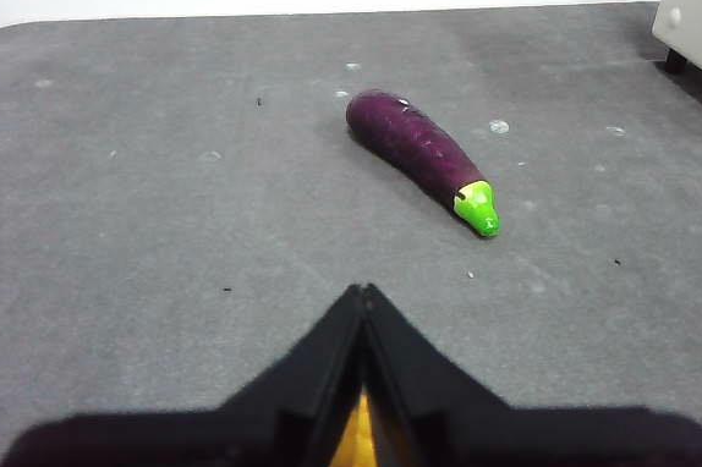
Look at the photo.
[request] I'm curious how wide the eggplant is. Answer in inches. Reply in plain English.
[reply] To grasp the eggplant, the gripper must open about 1.5 inches.
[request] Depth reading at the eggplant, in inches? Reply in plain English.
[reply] The depth of the eggplant is 15.5 inches.
